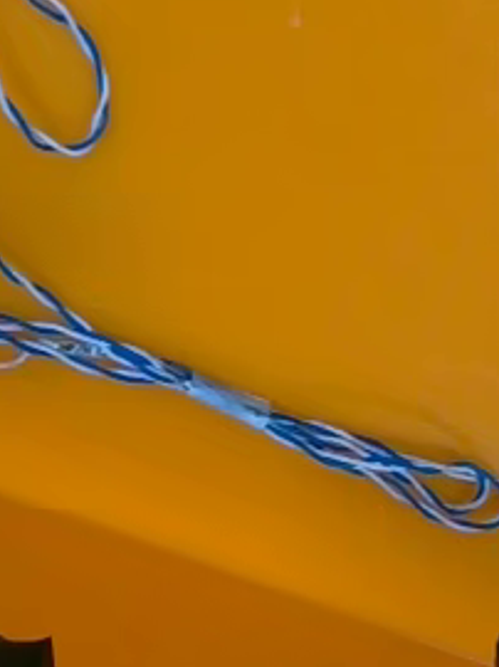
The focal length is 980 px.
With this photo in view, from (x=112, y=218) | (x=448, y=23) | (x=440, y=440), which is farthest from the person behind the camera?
(x=440, y=440)

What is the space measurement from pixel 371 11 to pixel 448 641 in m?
0.151

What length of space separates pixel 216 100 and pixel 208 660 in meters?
0.117

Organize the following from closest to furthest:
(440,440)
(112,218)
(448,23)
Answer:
(448,23), (112,218), (440,440)

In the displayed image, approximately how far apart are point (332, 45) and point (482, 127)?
33mm

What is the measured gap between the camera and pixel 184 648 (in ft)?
0.709

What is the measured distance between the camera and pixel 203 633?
22.1cm

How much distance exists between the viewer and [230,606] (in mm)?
230

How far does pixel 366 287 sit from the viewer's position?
199 mm

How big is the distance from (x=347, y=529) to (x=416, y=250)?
7.0cm

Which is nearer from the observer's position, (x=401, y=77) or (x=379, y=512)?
(x=401, y=77)

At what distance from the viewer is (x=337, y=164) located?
7.34 inches

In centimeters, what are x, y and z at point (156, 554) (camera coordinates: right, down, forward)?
(-2.1, 4.9, 23.1)

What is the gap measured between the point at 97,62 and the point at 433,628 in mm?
153

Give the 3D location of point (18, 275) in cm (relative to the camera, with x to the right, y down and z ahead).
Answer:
(-4.7, -1.2, 19.9)

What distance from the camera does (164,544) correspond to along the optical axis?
23.1 cm

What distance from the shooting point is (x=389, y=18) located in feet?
0.566

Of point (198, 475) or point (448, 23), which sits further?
point (198, 475)

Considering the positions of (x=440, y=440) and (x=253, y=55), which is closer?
(x=253, y=55)

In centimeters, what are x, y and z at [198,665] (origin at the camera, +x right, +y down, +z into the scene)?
(-1.0, 6.8, 21.4)

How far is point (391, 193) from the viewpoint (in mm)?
189

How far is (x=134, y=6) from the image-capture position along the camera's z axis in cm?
17.4

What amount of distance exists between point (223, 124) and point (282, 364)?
53mm
